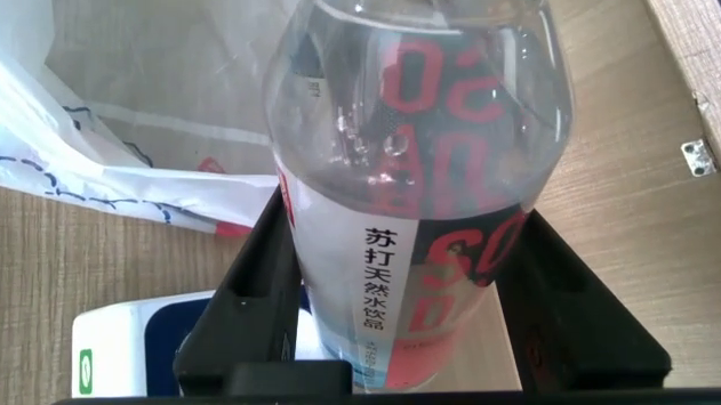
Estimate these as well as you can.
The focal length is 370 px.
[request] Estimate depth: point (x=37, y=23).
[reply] 17.9 cm
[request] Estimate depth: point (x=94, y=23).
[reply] 23.1 cm
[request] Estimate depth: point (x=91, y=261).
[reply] 19.4 cm
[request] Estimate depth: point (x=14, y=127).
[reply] 14.6 cm
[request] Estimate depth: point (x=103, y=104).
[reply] 22.1 cm
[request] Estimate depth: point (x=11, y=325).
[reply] 16.8 cm
